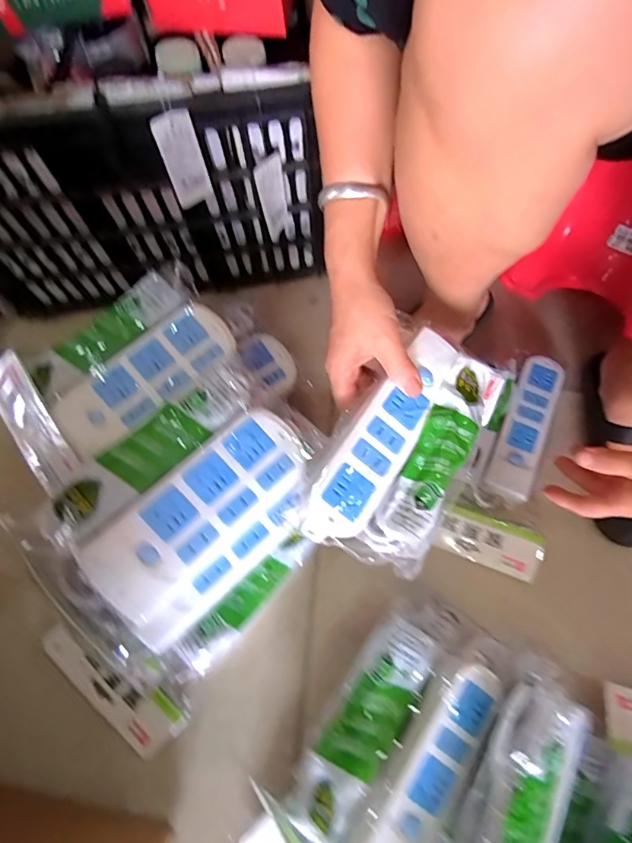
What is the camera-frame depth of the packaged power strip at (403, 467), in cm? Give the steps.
Opposite edges: (449, 342), (350, 553)
Physical span parallel to the image plane: about 20.2 cm
Span in pixels = sqrt((449 - 350)^2 + (553 - 342)^2) = 233 px
Focal length: about 470 px
Distance from the camera = focal length * physical span / span in pixels = 470 * 20.2 / 233 = 40.7 cm
